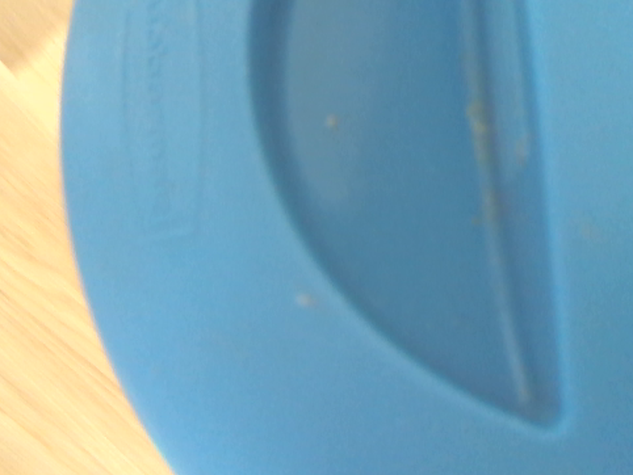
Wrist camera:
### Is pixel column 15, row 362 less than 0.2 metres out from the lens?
No

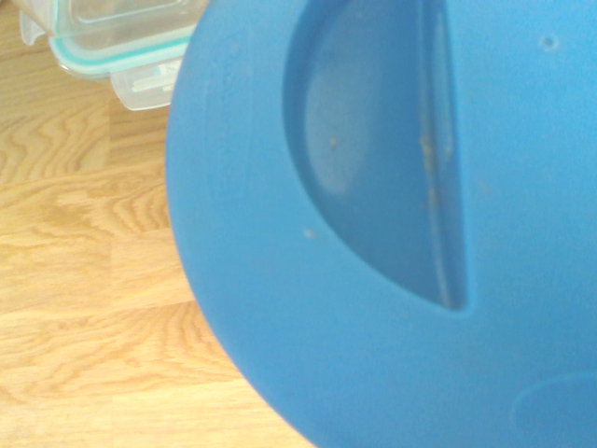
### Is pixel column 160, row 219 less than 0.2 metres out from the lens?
No

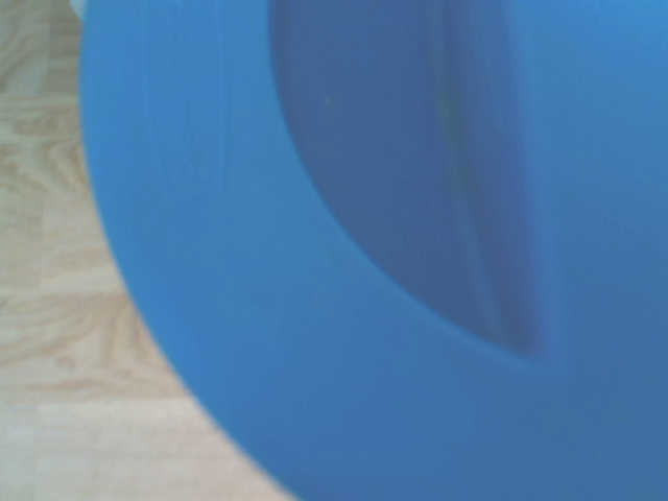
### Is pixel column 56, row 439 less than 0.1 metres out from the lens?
No

